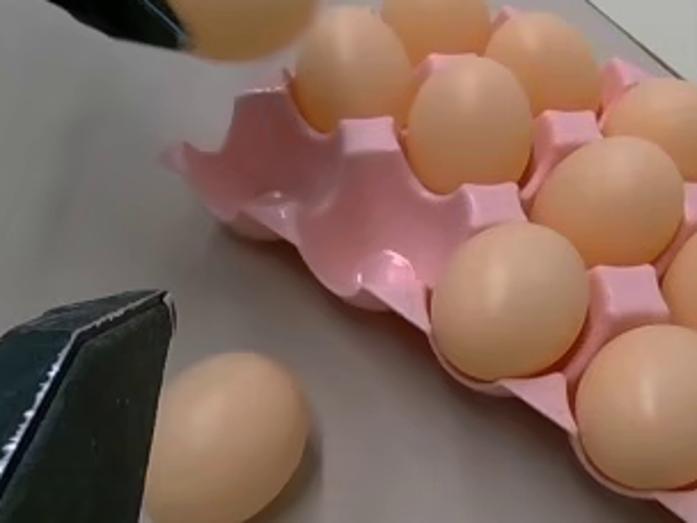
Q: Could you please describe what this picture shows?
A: A gripper's dark jaws are near a pink carton holding several light brown eggs on a grey surface, with one egg lying outside the carton and another by the upper jaw.
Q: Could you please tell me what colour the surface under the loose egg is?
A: The surface is grey.
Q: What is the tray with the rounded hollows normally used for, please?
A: Holding and protecting eggs.
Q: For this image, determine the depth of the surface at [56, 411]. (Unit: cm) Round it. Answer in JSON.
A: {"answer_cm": 7}
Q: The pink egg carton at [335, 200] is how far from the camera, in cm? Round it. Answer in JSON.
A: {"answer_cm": 27}
